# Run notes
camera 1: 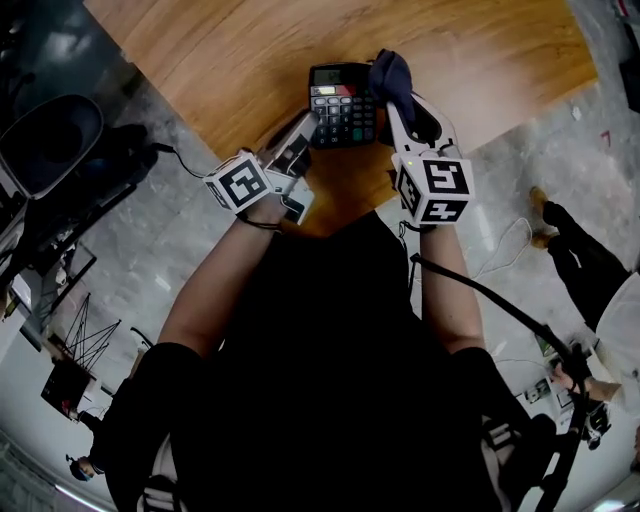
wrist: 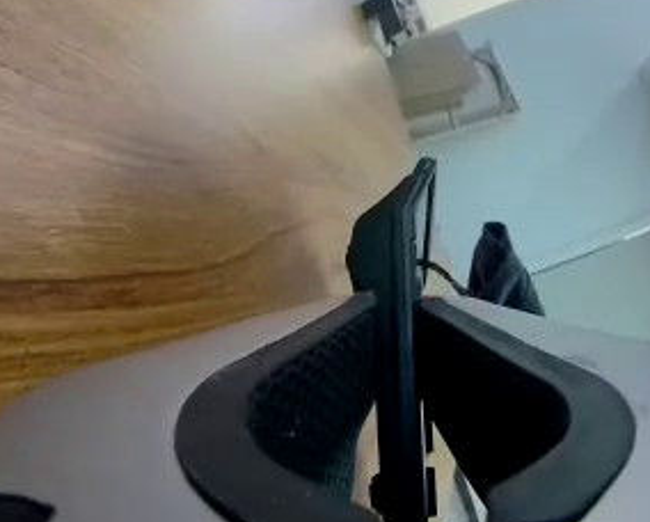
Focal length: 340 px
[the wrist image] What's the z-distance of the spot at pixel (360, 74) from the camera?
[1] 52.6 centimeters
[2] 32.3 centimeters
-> [1]
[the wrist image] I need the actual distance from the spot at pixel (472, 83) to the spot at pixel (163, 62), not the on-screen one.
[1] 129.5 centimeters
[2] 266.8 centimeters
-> [2]
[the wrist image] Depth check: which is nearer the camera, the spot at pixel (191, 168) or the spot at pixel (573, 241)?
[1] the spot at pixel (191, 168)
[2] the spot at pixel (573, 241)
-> [1]
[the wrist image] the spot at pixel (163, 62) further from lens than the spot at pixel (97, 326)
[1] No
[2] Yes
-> [2]
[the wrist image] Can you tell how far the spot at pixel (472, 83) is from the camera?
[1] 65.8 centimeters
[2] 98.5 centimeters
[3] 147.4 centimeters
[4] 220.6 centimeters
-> [4]
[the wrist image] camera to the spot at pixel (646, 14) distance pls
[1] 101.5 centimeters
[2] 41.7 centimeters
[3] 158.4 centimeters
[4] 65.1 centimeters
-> [3]
